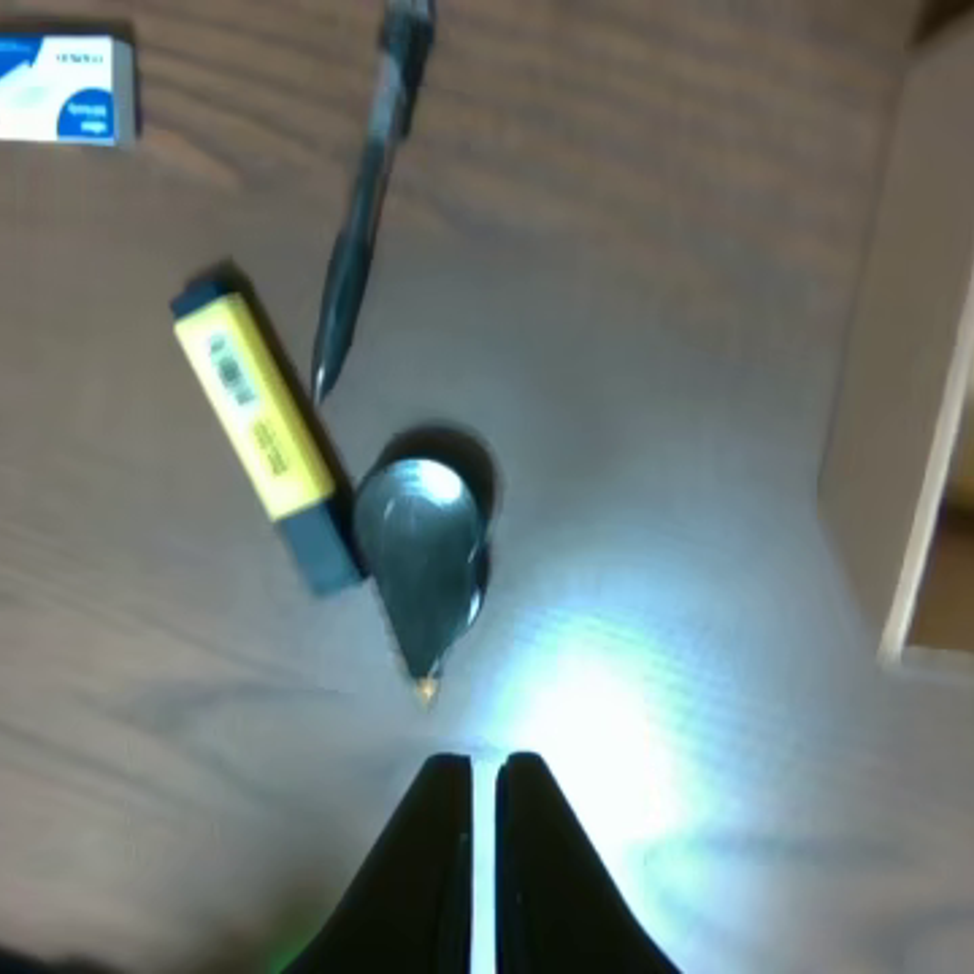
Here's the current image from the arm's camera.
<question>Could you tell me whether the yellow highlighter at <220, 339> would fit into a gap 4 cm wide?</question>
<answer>Yep</answer>
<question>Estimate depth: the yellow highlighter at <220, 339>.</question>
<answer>The camera is 29.3 cm from the yellow highlighter at <220, 339>.</answer>
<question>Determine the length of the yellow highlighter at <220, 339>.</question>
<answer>About 11.6 cm, I think.</answer>
